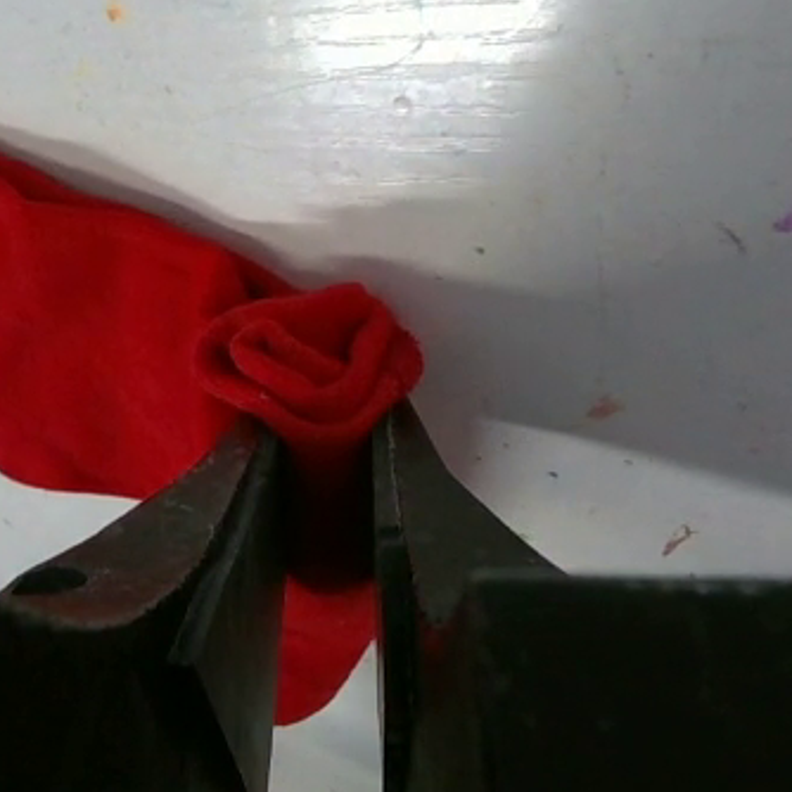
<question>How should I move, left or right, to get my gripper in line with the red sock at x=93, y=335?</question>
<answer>left</answer>
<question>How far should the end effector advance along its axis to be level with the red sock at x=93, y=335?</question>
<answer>roughly 1.0 in</answer>
